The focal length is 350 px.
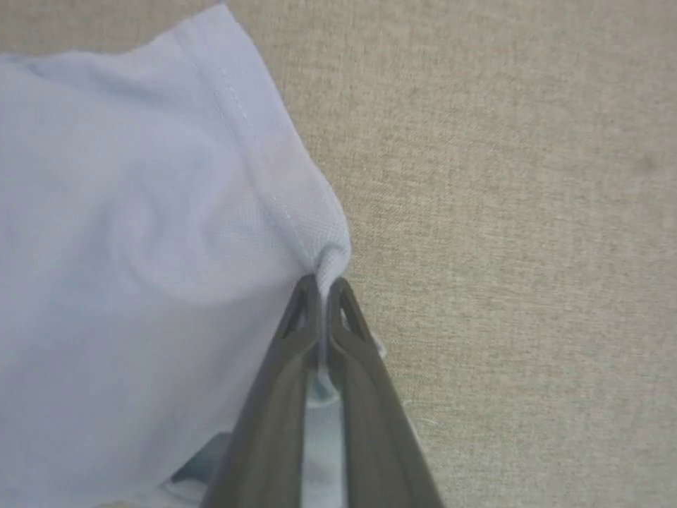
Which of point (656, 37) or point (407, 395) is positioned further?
point (656, 37)

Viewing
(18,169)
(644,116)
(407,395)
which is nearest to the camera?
(18,169)

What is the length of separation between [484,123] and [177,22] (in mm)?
119

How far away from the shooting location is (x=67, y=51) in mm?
109

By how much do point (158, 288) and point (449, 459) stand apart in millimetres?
126

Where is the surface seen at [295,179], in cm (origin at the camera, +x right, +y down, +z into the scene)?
(-1.4, -2.5, 11.4)

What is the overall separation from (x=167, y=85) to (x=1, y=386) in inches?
4.40

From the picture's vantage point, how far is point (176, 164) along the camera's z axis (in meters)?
0.11

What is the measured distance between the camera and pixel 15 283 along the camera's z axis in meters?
0.10

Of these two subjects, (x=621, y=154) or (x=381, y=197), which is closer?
(x=381, y=197)

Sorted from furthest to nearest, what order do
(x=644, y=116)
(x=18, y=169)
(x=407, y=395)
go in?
(x=644, y=116), (x=407, y=395), (x=18, y=169)

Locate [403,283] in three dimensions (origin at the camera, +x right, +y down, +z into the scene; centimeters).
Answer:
(2.4, 1.1, 13.1)

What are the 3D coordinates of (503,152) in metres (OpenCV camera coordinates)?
(0.064, -0.039, 0.139)

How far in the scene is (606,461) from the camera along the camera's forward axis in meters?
0.15

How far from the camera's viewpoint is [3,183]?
9.9cm

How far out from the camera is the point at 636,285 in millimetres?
153

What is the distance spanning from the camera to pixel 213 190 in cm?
11.1

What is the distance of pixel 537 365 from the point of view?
5.65 inches

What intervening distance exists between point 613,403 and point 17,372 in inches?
8.94

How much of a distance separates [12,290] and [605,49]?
24.1cm

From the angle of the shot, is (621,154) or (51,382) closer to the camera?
(51,382)

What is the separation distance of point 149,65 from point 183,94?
0.01 meters

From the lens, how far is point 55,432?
0.10 metres
